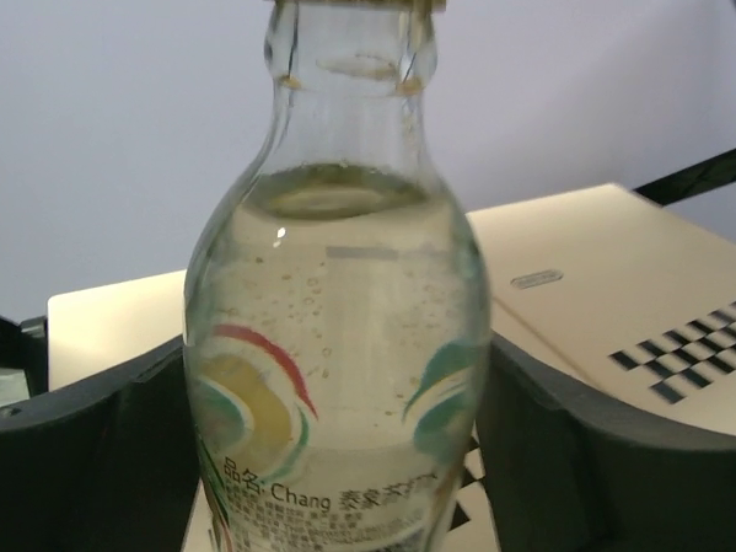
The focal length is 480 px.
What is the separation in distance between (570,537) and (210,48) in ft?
1.415

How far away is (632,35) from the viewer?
1.323 feet

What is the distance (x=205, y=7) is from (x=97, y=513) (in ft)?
1.331

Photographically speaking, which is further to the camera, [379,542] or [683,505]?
[379,542]

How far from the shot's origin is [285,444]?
0.093 m

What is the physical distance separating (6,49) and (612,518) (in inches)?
20.60

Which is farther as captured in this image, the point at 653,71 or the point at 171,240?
the point at 171,240

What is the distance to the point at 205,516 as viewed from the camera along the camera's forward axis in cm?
16.7

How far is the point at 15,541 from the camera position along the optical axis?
0.211 ft

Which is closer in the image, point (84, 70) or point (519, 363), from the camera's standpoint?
point (519, 363)

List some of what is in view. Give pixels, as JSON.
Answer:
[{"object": "clear bottle", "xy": [337, 284]}]

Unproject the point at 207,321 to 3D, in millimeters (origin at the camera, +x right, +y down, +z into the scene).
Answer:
(-33, 9, 97)

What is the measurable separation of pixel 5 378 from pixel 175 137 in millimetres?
279

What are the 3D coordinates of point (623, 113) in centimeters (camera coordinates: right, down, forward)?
(23.5, -14.9, 43.8)

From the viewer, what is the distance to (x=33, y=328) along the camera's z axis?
0.235 metres

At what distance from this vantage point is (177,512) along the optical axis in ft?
0.368

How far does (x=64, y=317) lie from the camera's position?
23.7 cm

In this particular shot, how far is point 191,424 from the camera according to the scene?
0.389 feet
